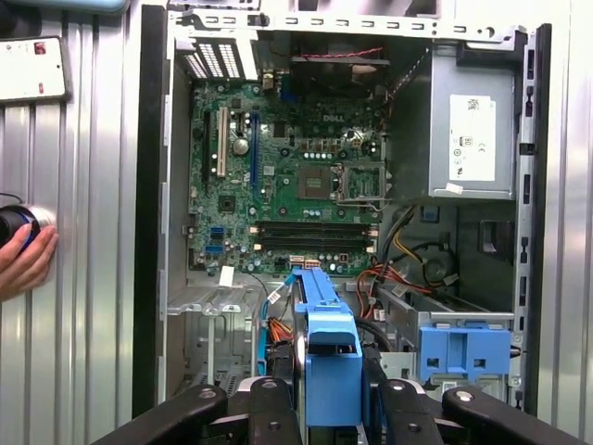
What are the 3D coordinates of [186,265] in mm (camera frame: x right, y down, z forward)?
(-139, 49, 464)

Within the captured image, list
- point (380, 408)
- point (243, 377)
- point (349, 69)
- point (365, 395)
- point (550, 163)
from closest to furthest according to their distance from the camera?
point (380, 408)
point (365, 395)
point (349, 69)
point (243, 377)
point (550, 163)

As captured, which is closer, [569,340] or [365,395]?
[365,395]

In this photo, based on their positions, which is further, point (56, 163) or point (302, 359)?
point (56, 163)

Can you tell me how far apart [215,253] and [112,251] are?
0.14 meters

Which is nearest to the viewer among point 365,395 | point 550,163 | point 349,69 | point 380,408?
point 380,408

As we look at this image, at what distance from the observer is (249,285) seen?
1.538 ft

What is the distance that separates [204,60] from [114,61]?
0.16 meters

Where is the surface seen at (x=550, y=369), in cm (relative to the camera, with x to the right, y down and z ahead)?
(35.1, 19.7, 50.0)

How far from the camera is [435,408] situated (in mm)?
107

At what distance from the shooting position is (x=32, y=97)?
473 mm

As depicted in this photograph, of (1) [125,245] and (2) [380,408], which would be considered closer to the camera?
(2) [380,408]

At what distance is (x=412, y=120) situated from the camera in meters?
0.38

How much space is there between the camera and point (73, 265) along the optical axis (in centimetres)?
48.1

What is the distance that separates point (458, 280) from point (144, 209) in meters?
0.39

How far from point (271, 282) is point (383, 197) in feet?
0.58

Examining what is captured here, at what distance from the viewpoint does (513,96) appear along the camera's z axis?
333mm

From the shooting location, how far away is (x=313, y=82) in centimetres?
37.7

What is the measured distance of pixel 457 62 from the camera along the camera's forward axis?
1.085ft

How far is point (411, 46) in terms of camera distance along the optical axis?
33.5 centimetres

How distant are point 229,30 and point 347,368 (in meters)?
0.31

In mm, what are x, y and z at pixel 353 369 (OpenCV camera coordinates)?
(21, 53, 135)

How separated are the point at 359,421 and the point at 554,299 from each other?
495 millimetres
